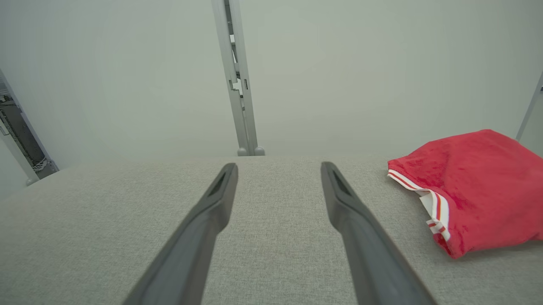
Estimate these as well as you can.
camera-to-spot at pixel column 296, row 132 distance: 79.1 cm
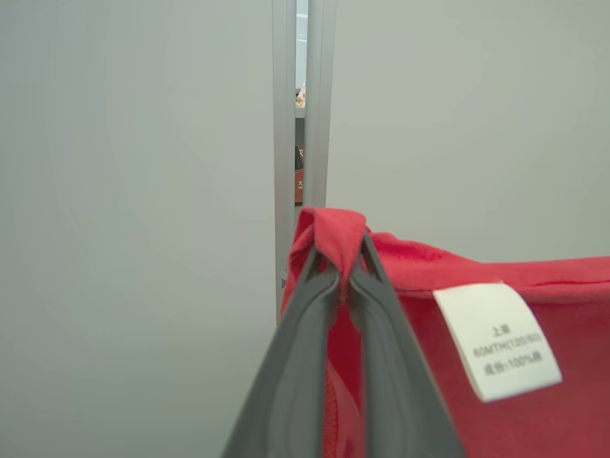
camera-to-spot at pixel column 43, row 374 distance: 46.7 cm
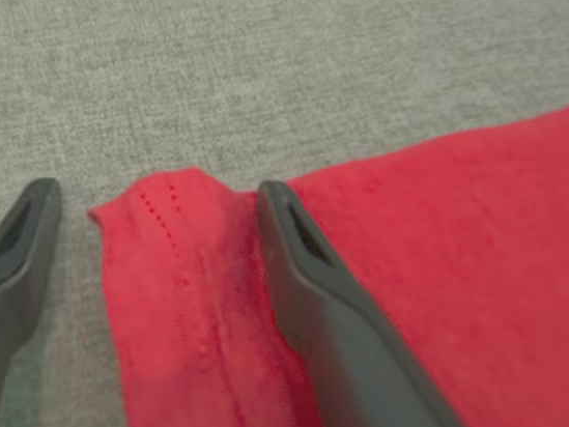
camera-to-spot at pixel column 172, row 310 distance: 8.5 cm
